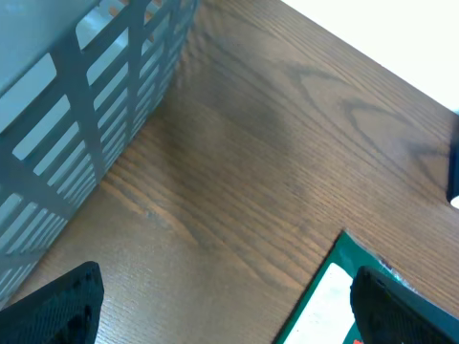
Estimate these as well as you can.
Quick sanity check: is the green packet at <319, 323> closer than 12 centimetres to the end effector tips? no
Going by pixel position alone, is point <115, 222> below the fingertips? no
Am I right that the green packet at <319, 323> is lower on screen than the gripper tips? yes
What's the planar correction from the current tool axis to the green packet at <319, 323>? right 9.9 centimetres, down 21.0 centimetres
